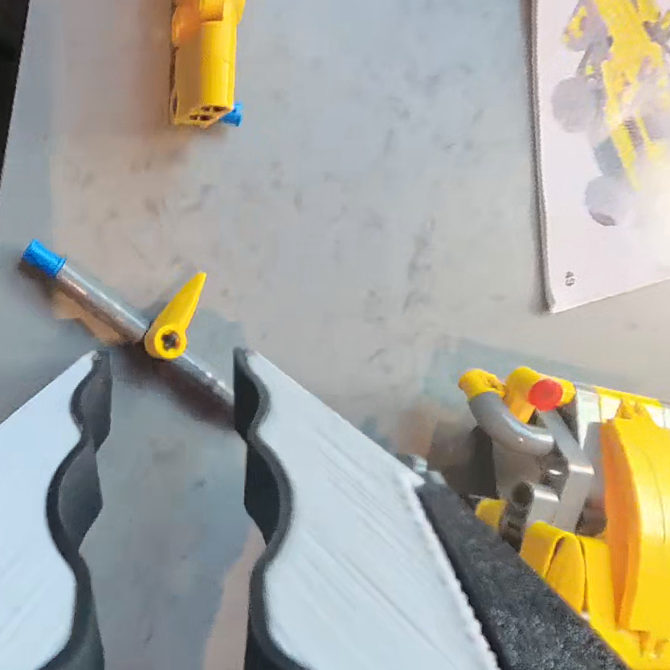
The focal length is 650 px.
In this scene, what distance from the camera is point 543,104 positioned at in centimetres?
20.4

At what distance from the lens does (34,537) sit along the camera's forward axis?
0.076m

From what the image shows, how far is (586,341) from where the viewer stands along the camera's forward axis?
0.224m

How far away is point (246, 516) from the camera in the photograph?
17.0cm

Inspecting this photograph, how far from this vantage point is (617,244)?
0.222 meters

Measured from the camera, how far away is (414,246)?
189 mm

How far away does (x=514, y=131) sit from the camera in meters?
0.202

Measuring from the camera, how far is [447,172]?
19.2 centimetres

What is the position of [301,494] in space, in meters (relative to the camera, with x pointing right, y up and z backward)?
(-0.006, -0.024, -0.094)

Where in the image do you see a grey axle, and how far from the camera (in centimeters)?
(116,318), 14.4 centimeters
